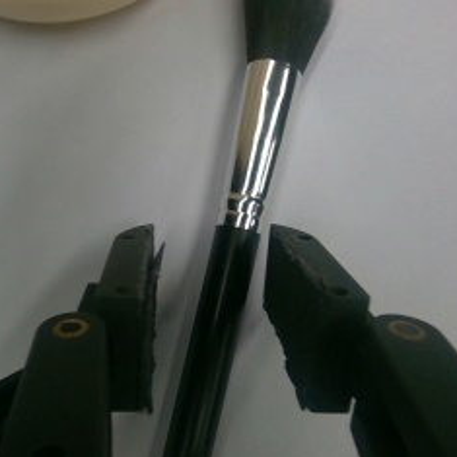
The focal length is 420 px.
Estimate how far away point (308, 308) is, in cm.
7.6
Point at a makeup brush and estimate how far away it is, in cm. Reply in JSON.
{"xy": [284, 22], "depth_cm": 9.8}
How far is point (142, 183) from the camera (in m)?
0.12
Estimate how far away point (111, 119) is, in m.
0.12
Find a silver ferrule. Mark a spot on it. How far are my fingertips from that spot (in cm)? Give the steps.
Where the fingertips would meet: at (211, 261), depth ≈ 11.4 cm
Silver ferrule: at (273, 74), depth ≈ 9.9 cm
Forward = object depth − fingertip depth = 9.9 − 11.4 = -1.5 cm
Right of the fingertips ≈ 1.3 cm
Down from the fingertips ≈ -4.5 cm
Straight-line distance = √(forward² + right² + down²) = √((-1.5)² + 1.3² + (-4.5)²) = 4.9 cm
